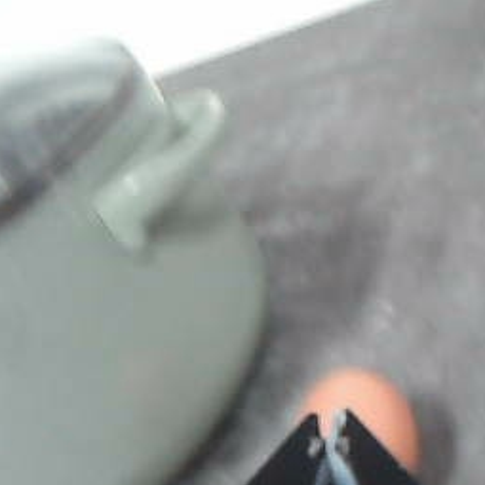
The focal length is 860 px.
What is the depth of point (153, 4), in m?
0.835
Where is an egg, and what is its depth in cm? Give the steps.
Position in the image: (360, 390)
Edges: (314, 386), (417, 434)
Apparent span = √((417 - 314)² + (434 - 386)²) = 114 px
Actual span ≈ 4.1 cm
Depth = focal length · actual span / apparent span = 860 · 4.1 / 114 = 30.9 cm
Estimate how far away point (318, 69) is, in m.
0.689
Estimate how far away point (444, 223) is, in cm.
42.7
